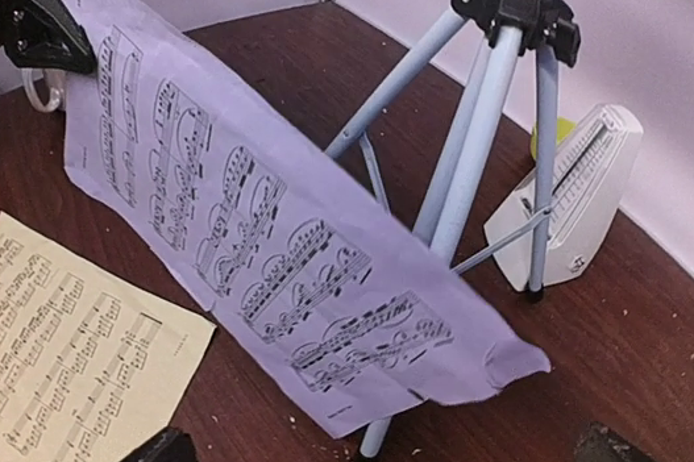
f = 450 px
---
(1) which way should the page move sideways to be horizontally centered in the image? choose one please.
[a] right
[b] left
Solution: a
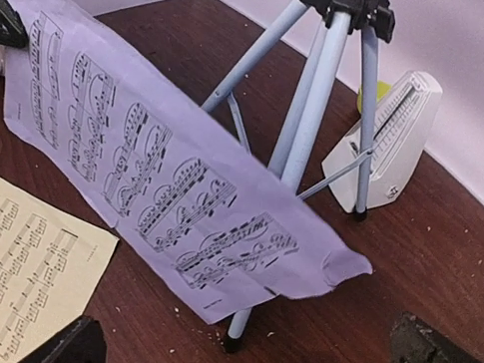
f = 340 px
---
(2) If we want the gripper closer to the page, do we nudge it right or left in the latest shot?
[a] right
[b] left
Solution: b
